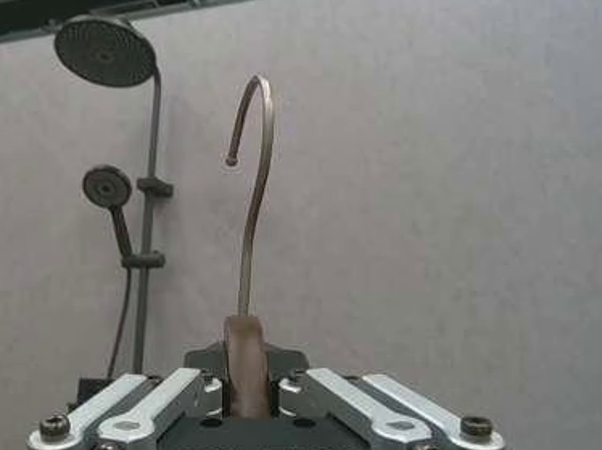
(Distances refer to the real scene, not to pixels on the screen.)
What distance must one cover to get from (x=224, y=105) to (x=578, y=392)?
40.76 inches

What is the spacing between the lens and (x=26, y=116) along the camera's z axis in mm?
1800

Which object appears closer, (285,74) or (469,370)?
(469,370)

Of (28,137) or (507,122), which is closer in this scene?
(507,122)

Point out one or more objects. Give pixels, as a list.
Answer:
- dull silver hook (261, 174)

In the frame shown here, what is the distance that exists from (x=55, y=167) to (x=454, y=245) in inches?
43.13

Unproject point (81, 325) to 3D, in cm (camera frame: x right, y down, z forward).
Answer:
(-57.7, 26.6, 160.2)

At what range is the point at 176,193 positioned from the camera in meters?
1.63

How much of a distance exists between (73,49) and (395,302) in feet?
2.97

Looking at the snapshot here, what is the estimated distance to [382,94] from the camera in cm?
156.1

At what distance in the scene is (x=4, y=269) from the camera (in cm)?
169.8

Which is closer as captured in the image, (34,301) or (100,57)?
(100,57)

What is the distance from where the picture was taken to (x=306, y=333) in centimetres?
147.0

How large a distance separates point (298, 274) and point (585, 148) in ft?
2.20

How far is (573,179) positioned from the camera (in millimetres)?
1420

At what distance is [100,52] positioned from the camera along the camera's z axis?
1.33 m

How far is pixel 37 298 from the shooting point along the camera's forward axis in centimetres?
165.2

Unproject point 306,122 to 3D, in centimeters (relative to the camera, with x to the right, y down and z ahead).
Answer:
(1.1, -25.5, 158.9)
